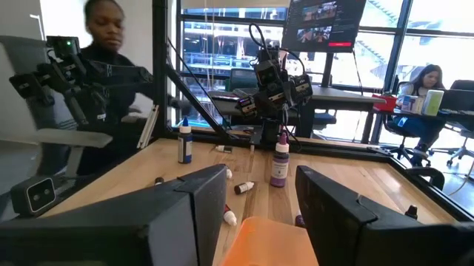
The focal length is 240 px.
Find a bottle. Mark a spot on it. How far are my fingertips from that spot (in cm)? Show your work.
Where the fingertips would meet: pixel (265, 174), depth ~ 10.9 cm
Bottle: pixel (280, 163), depth ~ 51.9 cm
Ahead = object depth - fingertip depth = 51.9 - 10.9 = 41.0 cm
Right of the fingertips ~ 7.2 cm
Down from the fingertips ~ 4.7 cm
Distance = sqrt(ahead**2 + right**2 + down**2) = sqrt(41.0**2 + 7.2**2 + 4.7**2) = 41.9 cm
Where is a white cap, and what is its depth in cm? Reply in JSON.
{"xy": [229, 216], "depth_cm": 39.4}
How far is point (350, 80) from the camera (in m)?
3.430
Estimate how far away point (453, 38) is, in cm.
295.3
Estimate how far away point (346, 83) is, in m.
3.447
